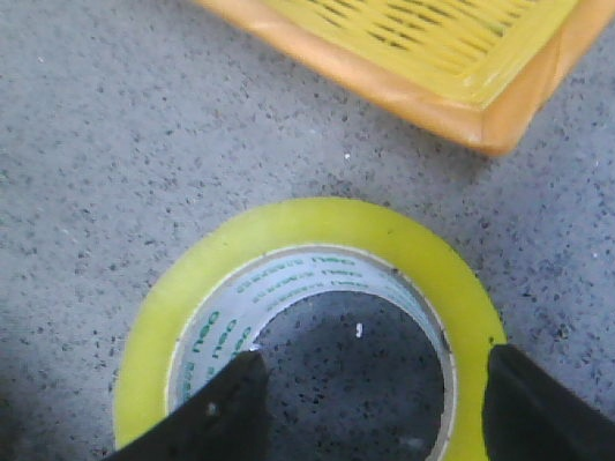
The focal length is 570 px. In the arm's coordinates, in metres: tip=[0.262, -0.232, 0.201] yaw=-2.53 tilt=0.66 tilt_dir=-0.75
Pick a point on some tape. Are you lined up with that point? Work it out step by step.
Tape: at (278, 254)
Spot straight below the gripper: (398, 418)
Error right in the image ≈ -0.034 m
Error up in the image ≈ 0.047 m
Image right, in the arm's axes = (cos(yaw), sin(yaw)) = (cos(-2.53), sin(-2.53)) = (-0.819, -0.574)
Image up, in the arm's axes = (-sin(yaw), cos(yaw)) = (0.574, -0.819)
Move = error right × image right + error up × image up = -0.034 × (-0.819, -0.574) + 0.047 × (0.574, -0.819) = (0.055, -0.019) m
Target = tip + move = (0.262, -0.232) + (0.055, -0.019) = (0.317, -0.251) m
Length of the move = √(0.055² + (-0.019)²) = 0.058 m
Lined up (within 0.02 m)? 0.058 ≥ 0.02, so no
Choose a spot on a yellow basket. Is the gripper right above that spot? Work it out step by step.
Yellow basket: at (465, 68)
Spot straight below the gripper: (398, 418)
Error right in the image ≈ 0.025 m
Error up in the image ≈ 0.130 m
Image right, in the arm's axes = (cos(yaw), sin(yaw)) = (cos(-2.53), sin(-2.53)) = (-0.819, -0.574)
Image up, in the arm's axes = (-sin(yaw), cos(yaw)) = (0.574, -0.819)
Move = error right × image right + error up × image up = 0.025 × (-0.819, -0.574) + 0.130 × (0.574, -0.819) = (0.054, -0.121) m
Target = tip + move = (0.262, -0.232) + (0.054, -0.121) = (0.316, -0.353) m
Length of the move = √(0.054² + (-0.121)²) = 0.133 m
Lined up (within 0.02 m)? 0.133 ≥ 0.02, so no
